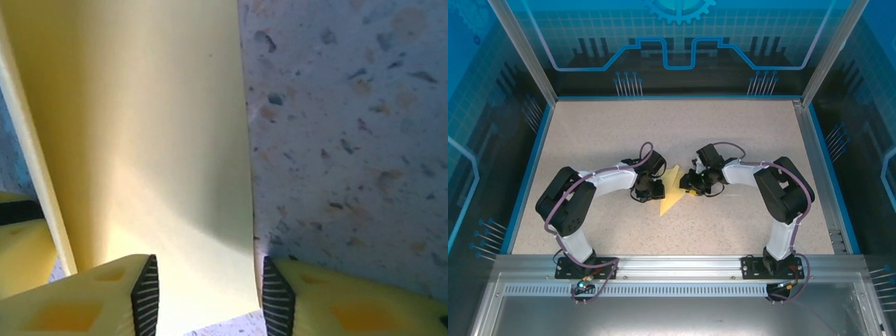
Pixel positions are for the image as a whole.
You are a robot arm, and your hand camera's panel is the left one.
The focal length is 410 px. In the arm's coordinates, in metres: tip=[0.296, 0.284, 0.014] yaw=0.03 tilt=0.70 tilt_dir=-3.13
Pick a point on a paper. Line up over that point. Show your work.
Paper: pixel (132, 76)
Where the gripper would land: (233, 255)
Offset right in the picture ≈ -0.030 m
Offset up in the picture ≈ 0.039 m
Picture right, in the arm's axes = (cos(yaw), sin(yaw)) = (cos(0.03), sin(0.03)) = (1.000, 0.030)
Picture up, in the arm's axes = (-sin(yaw), cos(yaw)) = (-0.030, 1.000)
Move = offset right · picture right + offset up · picture up = -0.030 · (1.000, 0.030) + 0.039 · (-0.030, 1.000) = (-0.031, 0.038) m
Goal = tip + move = (0.296, 0.284) + (-0.031, 0.038) = (0.265, 0.322) m
Length of the move = √((-0.031)² + 0.038²) = 0.049 m
Lined up already (within 0.02 m)? 0.049 ≥ 0.02, so no
